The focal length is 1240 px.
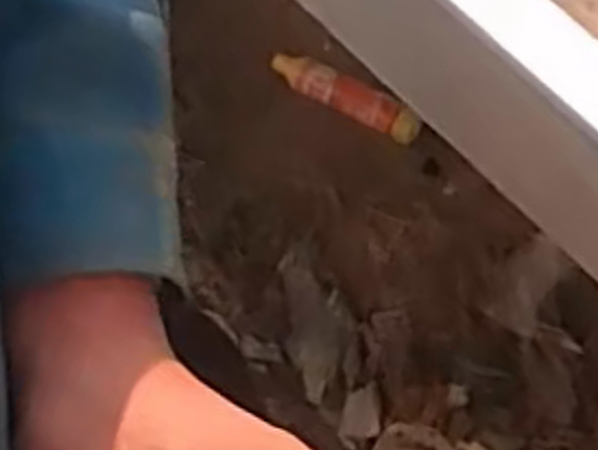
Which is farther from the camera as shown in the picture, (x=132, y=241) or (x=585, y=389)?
(x=585, y=389)

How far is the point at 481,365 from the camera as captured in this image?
60.12 inches

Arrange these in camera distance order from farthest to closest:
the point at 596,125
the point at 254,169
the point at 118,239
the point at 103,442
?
the point at 254,169, the point at 596,125, the point at 118,239, the point at 103,442

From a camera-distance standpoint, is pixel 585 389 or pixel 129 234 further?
pixel 585 389

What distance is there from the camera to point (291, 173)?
1710 mm

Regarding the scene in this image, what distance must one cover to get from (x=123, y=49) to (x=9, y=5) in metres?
0.036

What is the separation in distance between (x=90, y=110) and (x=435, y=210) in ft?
4.263

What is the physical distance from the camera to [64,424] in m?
0.336

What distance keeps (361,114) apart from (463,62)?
3.918ft

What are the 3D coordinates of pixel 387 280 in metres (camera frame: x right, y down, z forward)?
(0.114, 0.072, 1.598)

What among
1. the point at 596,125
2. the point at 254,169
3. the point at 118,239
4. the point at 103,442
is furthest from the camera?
the point at 254,169

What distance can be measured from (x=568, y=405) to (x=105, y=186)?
1.215 metres

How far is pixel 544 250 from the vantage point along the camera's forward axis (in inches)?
63.19

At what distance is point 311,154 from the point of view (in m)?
1.737

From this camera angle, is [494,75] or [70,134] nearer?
[70,134]

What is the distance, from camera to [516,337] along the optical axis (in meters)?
1.538

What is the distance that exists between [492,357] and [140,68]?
46.90 inches

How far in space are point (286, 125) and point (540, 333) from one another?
0.484 meters

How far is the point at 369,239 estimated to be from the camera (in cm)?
163.8

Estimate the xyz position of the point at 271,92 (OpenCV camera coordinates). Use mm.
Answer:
(-40, -195, 1821)

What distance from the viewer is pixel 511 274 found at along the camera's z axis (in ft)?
5.178

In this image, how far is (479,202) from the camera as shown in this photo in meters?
1.740

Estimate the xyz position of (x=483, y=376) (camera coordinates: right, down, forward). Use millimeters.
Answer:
(227, 187, 1522)
